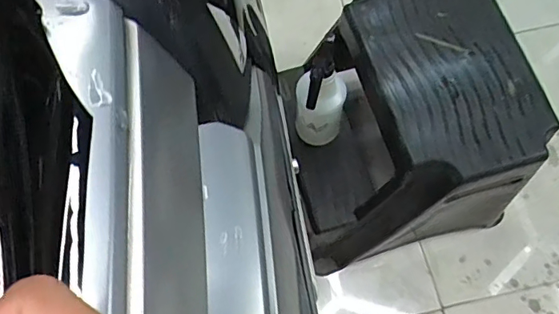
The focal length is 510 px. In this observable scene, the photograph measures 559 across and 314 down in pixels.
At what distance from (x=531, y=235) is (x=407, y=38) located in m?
0.513

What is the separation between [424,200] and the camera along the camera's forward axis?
2.767ft

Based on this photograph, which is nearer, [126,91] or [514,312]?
[126,91]

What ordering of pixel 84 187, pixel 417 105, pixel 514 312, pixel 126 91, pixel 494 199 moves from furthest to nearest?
1. pixel 514 312
2. pixel 494 199
3. pixel 417 105
4. pixel 126 91
5. pixel 84 187

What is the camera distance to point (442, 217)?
1006 mm

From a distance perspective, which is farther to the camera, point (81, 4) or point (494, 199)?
point (494, 199)

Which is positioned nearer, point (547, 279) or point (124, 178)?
point (124, 178)

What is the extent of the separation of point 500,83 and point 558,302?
51.1cm

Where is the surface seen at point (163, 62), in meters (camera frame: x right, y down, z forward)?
(-0.051, -0.042, 0.226)

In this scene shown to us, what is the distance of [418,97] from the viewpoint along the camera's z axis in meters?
0.794

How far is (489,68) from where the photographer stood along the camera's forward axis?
805 mm

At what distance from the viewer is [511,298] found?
3.398 feet

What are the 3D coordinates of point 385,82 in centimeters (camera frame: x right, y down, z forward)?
(16.7, -11.8, 80.6)

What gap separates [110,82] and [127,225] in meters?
0.057

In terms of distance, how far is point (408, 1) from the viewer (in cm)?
85.7

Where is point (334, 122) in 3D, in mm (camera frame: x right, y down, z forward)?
(96, -60, 898)

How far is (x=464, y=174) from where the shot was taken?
74.6 centimetres

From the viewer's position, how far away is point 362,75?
85.9 cm

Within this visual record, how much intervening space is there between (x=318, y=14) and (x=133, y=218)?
1.226m

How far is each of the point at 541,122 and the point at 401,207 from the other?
0.266 metres

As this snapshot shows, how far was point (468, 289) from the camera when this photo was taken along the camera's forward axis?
104.6 cm

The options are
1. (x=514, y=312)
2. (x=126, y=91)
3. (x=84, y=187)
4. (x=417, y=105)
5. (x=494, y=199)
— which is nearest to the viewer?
(x=84, y=187)

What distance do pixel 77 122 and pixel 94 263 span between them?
51 millimetres
